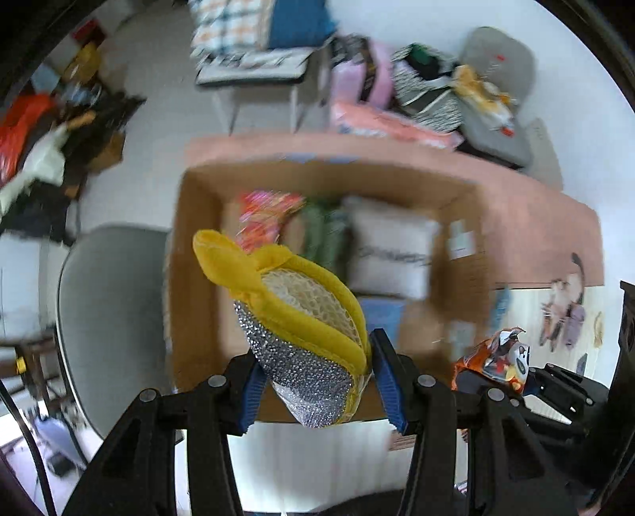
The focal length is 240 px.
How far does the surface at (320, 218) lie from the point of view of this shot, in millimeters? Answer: 293 mm
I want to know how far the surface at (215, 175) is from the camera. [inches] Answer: 9.7 in
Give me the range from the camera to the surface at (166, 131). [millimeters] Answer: 1092 mm
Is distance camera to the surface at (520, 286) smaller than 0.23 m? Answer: No
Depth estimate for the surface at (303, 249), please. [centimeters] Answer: 31.6 cm
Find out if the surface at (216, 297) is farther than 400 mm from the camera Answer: No
